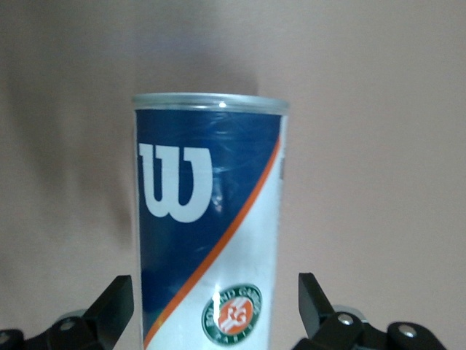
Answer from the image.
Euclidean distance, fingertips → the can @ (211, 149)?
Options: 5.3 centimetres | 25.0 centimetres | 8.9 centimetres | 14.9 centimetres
8.9 centimetres
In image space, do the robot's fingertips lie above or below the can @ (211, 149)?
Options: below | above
below
